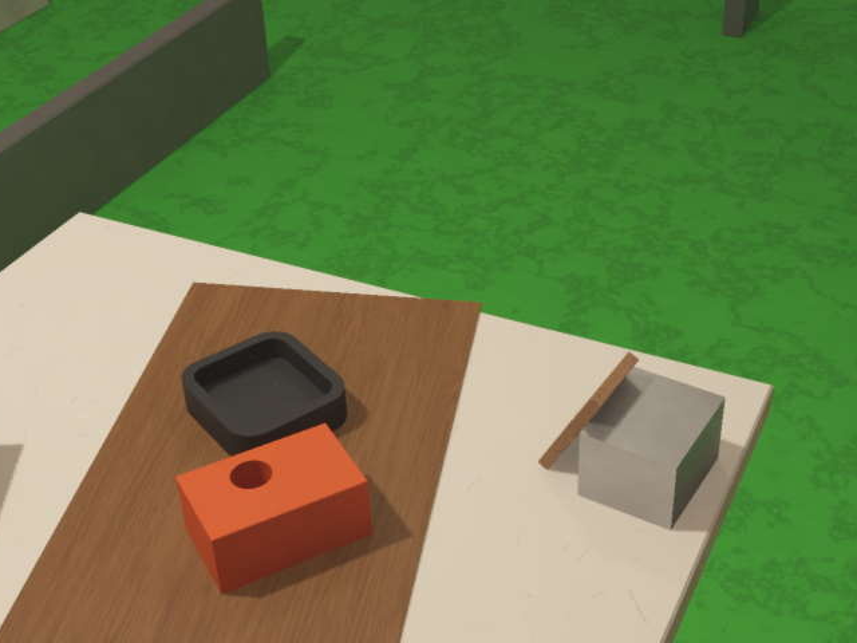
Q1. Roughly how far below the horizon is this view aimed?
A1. 36 deg

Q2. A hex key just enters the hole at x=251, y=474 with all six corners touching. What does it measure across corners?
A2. 2.6 cm

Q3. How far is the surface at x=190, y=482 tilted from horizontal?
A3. 0 deg

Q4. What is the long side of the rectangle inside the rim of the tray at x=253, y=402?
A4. 8.1 cm

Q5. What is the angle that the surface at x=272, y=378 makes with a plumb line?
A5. 90 deg

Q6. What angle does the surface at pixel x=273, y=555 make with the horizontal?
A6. 90 deg

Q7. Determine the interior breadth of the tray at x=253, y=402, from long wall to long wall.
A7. 7.2 cm

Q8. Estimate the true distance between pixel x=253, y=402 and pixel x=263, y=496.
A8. 14.2 cm

